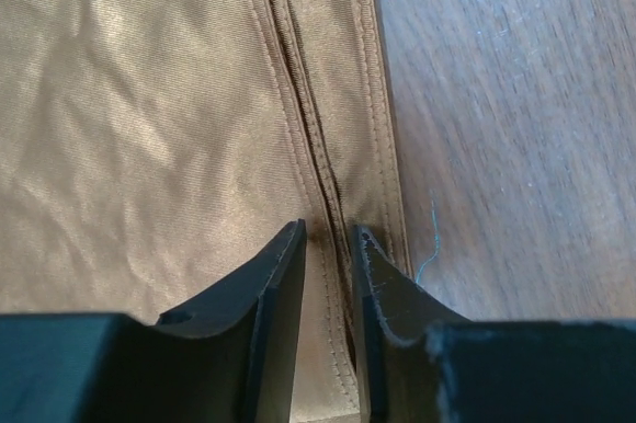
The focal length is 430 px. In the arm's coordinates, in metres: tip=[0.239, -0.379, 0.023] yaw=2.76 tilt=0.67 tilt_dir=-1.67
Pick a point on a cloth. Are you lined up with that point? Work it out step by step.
Cloth: at (192, 102)
Going straight down, the gripper lands at: (329, 231)
Error right in the picture ≈ -0.049 m
Error up in the picture ≈ 0.044 m
Picture right, in the arm's axes = (cos(yaw), sin(yaw)) = (cos(2.76), sin(2.76)) = (-0.928, 0.372)
Picture up, in the arm's axes = (-sin(yaw), cos(yaw)) = (-0.372, -0.928)
Move = error right × picture right + error up × picture up = -0.049 × (-0.928, 0.372) + 0.044 × (-0.372, -0.928) = (0.029, -0.059) m
Goal = tip + move = (0.239, -0.379) + (0.029, -0.059) = (0.268, -0.438) m
Distance to move = √(0.029² + (-0.059)²) = 0.066 m
Lined up (within 0.02 m)? 0.066 ≥ 0.02, so no
